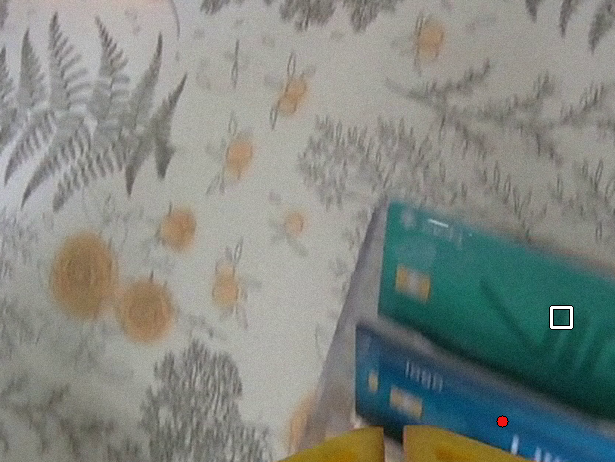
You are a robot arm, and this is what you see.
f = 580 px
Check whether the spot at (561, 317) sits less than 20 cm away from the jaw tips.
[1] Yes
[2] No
[1]
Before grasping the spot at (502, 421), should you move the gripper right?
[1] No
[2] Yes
[2]
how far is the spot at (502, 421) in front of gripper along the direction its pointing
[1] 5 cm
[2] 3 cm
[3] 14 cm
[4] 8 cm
[1]
